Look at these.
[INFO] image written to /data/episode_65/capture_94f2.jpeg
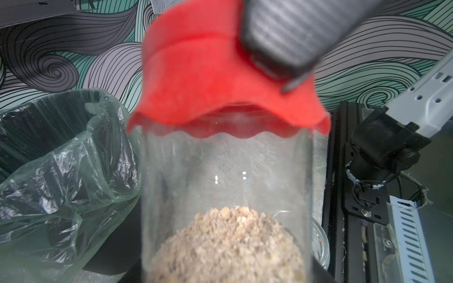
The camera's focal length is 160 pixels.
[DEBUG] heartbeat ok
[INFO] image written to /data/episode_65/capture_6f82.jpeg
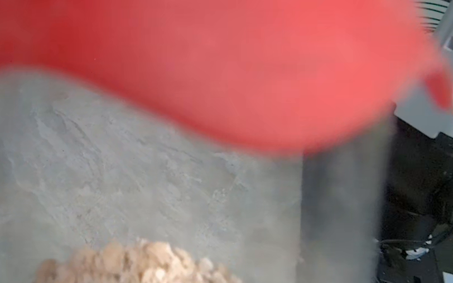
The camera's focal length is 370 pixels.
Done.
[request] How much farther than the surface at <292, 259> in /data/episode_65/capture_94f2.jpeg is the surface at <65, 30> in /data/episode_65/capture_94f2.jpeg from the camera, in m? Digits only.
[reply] 0.376
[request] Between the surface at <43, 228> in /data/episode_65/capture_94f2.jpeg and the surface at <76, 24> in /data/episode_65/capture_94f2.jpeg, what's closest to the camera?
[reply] surface at <43, 228> in /data/episode_65/capture_94f2.jpeg
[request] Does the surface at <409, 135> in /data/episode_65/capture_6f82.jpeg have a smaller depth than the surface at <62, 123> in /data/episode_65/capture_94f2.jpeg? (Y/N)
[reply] N.
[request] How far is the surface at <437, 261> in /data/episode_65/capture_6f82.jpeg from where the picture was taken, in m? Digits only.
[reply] 0.447
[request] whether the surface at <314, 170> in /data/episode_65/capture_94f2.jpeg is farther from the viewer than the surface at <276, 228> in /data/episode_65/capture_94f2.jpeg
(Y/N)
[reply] Y.
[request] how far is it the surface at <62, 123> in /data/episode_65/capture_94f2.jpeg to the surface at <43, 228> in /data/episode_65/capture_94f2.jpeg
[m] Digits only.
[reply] 0.207
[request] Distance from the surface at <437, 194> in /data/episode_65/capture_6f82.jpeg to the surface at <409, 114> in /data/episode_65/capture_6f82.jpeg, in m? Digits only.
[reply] 0.072
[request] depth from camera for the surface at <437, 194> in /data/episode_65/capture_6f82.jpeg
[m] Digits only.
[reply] 0.393
